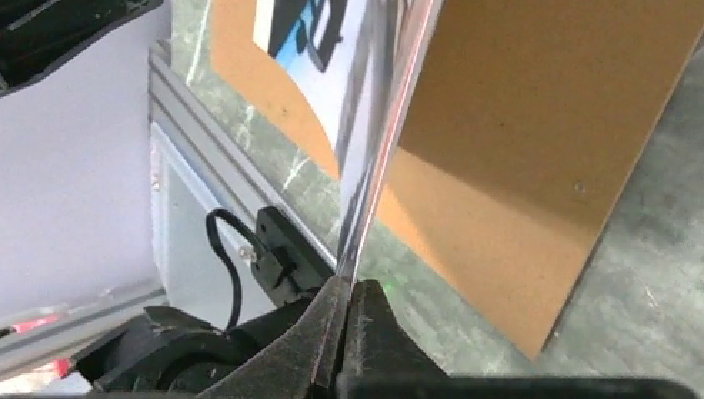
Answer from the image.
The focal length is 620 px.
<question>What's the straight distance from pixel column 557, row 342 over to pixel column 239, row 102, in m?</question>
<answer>0.278 m.</answer>
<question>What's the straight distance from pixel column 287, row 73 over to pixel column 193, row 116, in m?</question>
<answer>0.162 m.</answer>
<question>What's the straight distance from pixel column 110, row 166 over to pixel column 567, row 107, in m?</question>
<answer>0.469 m.</answer>
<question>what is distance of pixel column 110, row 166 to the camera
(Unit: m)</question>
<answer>0.585 m.</answer>
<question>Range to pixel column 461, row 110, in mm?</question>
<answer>270 mm.</answer>
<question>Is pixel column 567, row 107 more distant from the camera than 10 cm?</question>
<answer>Yes.</answer>
